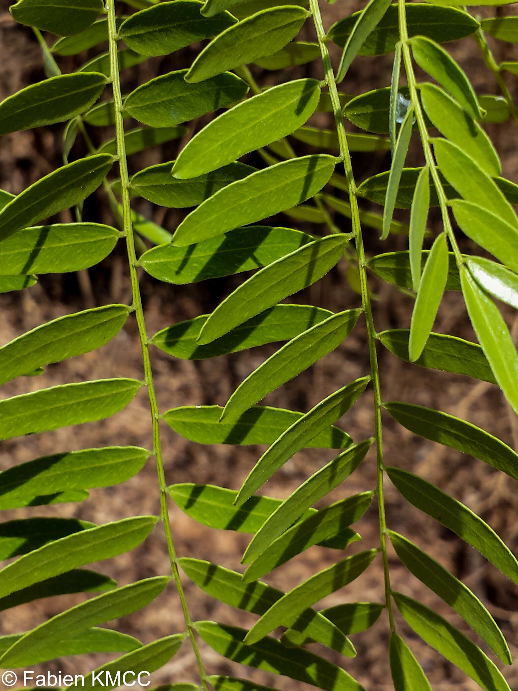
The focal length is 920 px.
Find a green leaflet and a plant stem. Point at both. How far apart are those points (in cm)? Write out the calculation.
Green leaflet: at (237, 517), depth ≈ 17.2 cm
Plant stem: at (140, 324), depth ≈ 16.1 cm
Difference across the image ≈ 3.9 cm
Depth difference = 17.2 − 16.1 = 1.1 cm
Straight-line distance = √(difference across the image² + depth difference²) = √(3.9² + 1.1²) = 4.1 cm
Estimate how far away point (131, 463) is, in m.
0.172
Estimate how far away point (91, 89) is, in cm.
16.4
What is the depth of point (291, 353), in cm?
15.0
